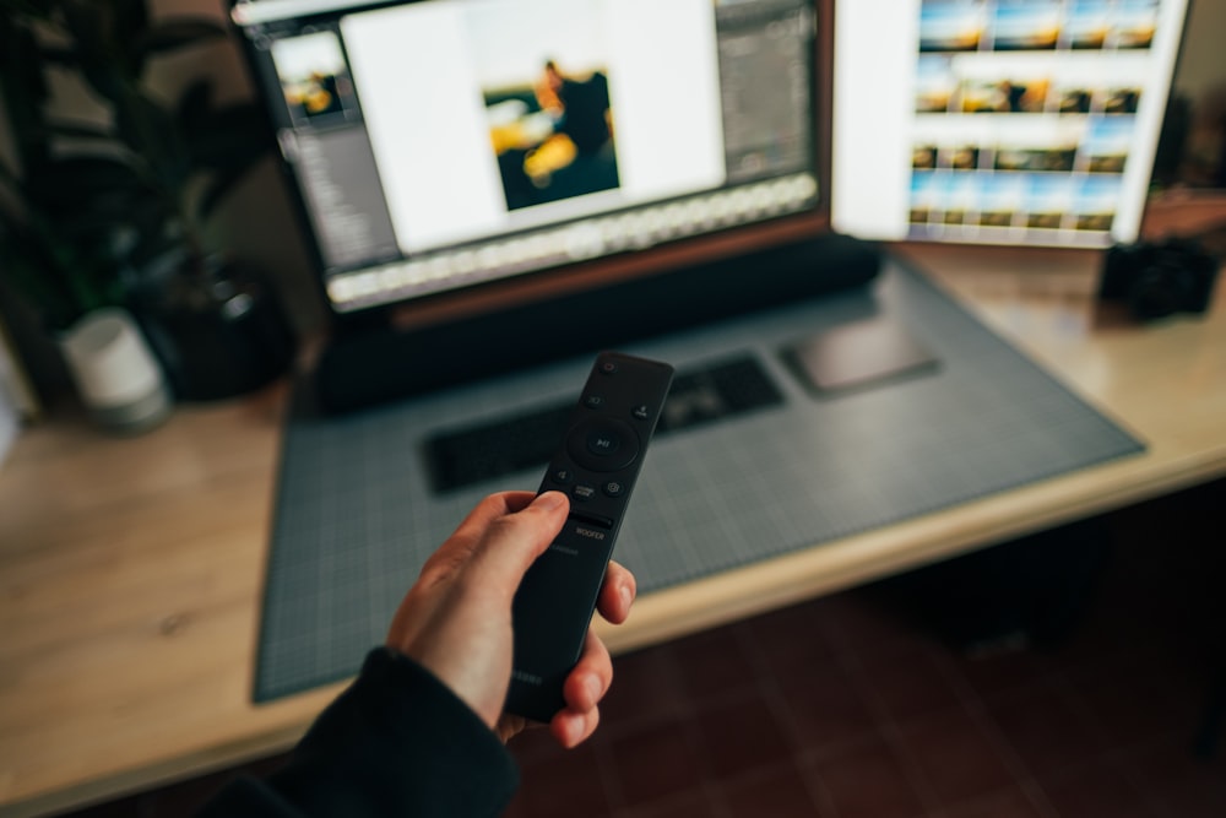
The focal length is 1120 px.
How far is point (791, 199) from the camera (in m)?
1.221
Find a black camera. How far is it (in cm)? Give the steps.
Location: (1159, 277)
Opposite edges: (1101, 280), (1216, 276)
Span in pixels = √((1216 − 1101)² + (280 − 276)²) = 115 px
Real span ≈ 11.6 cm
Distance from the camera = focal length × real span ÷ span in pixels = 1120 × 11.6 ÷ 115 = 113.0 cm
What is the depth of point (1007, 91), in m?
1.142
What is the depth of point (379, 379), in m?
1.175
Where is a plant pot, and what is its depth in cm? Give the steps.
Location: (115, 372)
Opposite edges: (85, 315), (147, 429)
Span in pixels = √((147 − 85)² + (429 − 315)²) = 130 px
Real span ≈ 13.8 cm
Distance from the camera = focal length × real span ÷ span in pixels = 1120 × 13.8 ÷ 130 = 118.9 cm
